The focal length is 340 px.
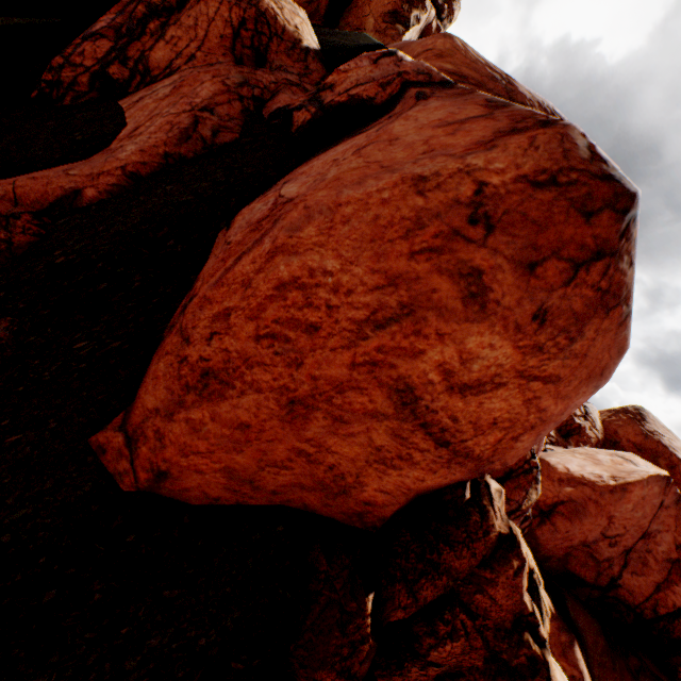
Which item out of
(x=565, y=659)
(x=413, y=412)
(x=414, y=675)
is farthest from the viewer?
(x=565, y=659)

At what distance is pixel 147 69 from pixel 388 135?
6200 millimetres

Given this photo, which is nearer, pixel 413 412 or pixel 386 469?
pixel 413 412

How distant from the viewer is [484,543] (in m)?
3.56

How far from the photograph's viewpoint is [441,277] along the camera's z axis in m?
2.46

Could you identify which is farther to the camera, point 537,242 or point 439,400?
point 439,400

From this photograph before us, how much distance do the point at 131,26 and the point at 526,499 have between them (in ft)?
38.1

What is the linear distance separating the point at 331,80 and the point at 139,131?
3.18m

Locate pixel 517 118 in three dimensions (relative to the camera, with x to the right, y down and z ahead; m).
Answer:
(1.49, -1.86, 2.86)

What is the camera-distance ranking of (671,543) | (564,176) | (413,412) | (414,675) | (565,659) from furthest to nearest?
(671,543) > (565,659) > (414,675) > (413,412) > (564,176)

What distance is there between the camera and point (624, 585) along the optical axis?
2709 centimetres

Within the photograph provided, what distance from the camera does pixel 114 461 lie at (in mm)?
3326

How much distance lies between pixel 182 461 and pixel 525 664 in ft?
12.9

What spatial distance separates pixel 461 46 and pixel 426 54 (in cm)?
76

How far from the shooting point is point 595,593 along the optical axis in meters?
27.5

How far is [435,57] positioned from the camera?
762 centimetres

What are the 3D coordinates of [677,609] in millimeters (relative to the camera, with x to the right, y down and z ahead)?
(26287, 20972, 26578)

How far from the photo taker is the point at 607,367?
3.21 metres

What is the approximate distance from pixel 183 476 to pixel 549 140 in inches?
160

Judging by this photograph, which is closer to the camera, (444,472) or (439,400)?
(439,400)

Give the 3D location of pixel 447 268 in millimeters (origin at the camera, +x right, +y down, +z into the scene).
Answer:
(772, -519, 2459)

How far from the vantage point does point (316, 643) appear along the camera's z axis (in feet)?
9.89

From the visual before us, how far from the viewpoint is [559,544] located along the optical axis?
2484 centimetres
